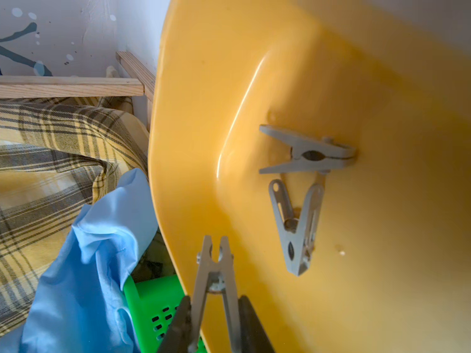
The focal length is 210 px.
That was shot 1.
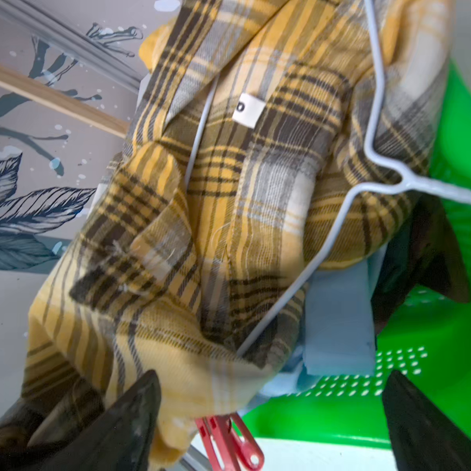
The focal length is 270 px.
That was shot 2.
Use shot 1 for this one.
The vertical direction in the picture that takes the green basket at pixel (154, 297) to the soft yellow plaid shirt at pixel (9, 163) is up.
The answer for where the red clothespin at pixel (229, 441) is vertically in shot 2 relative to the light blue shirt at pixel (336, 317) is down.
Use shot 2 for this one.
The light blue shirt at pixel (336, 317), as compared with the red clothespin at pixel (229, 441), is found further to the right in the image.
